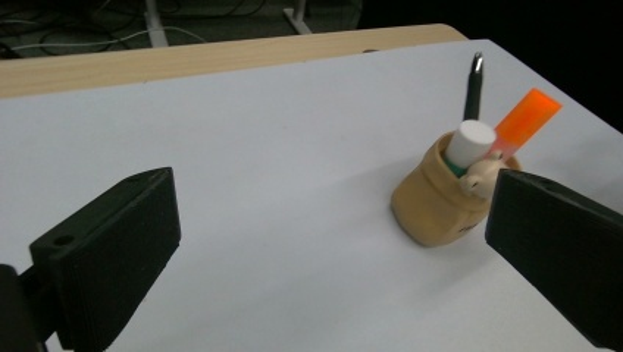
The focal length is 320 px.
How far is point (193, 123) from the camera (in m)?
0.323
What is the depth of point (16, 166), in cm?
25.6
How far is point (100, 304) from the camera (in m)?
0.060
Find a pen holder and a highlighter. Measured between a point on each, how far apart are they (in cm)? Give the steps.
Pen holder: pixel (438, 211), depth ≈ 25.3 cm
Highlighter: pixel (537, 107), depth ≈ 23.4 cm
Gap across the image ≈ 10.3 cm
Depth gap = 25.3 - 23.4 = 1.9 cm
Distance = sqrt(gap across the image^2 + depth gap^2) = sqrt(10.3^2 + 1.9^2) = 10.5 cm
